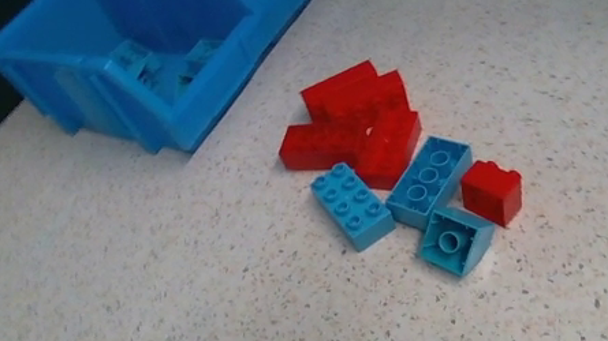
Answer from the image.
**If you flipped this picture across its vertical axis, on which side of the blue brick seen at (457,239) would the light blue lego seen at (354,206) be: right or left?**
right

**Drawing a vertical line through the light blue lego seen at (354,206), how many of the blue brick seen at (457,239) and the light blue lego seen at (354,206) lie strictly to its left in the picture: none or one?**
none

